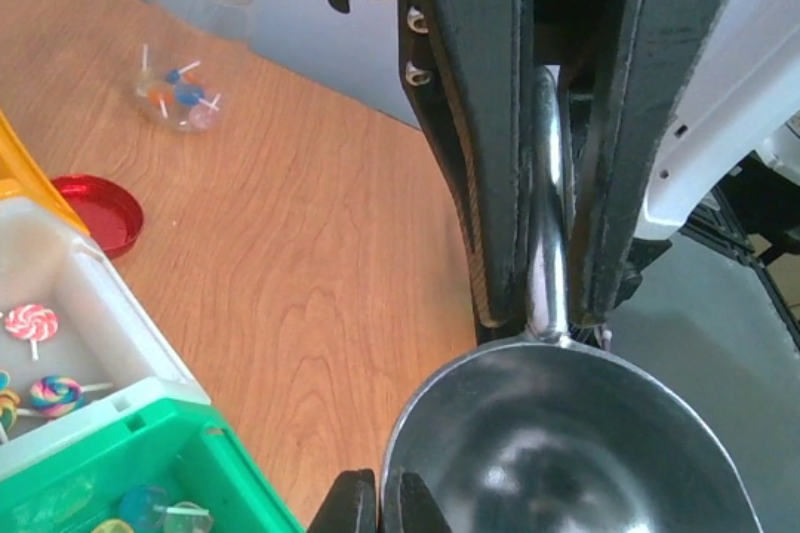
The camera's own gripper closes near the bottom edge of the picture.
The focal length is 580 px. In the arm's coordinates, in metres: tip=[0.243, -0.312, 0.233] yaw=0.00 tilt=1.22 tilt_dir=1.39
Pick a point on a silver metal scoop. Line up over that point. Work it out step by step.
Silver metal scoop: at (587, 493)
Spot straight below the gripper: below the picture
Offset right in the picture ≈ 0.044 m
Offset up in the picture ≈ 0.010 m
Picture right, in the arm's axes = (cos(yaw), sin(yaw)) = (cos(0.00), sin(0.00)) = (1.000, 0.000)
Picture up, in the arm's axes = (-sin(yaw), cos(yaw)) = (0.000, 1.000)
Move = offset right × picture right + offset up × picture up = 0.044 × (1.000, 0.000) + 0.010 × (0.000, 1.000) = (0.044, 0.010) m
Target = tip + move = (0.243, -0.312) + (0.044, 0.010) = (0.287, -0.302) m
Length of the move = √(0.044² + 0.010²) = 0.045 m
Lined up before moving (within 0.02 m)? 0.045 ≥ 0.02, so no
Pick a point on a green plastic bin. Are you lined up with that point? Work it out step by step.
Green plastic bin: at (180, 446)
Spot straight below the gripper: below the picture
Offset right in the picture ≈ -0.017 m
Offset up in the picture ≈ 0.097 m
Picture right, in the arm's axes = (cos(yaw), sin(yaw)) = (cos(0.00), sin(0.00)) = (1.000, 0.000)
Picture up, in the arm's axes = (-sin(yaw), cos(yaw)) = (0.000, 1.000)
Move = offset right × picture right + offset up × picture up = -0.017 × (1.000, 0.000) + 0.097 × (0.000, 1.000) = (-0.017, 0.097) m
Target = tip + move = (0.243, -0.312) + (-0.017, 0.097) = (0.226, -0.215) m
Length of the move = √((-0.017)² + 0.097²) = 0.098 m
Lined up (within 0.02 m)? 0.098 ≥ 0.02, so no
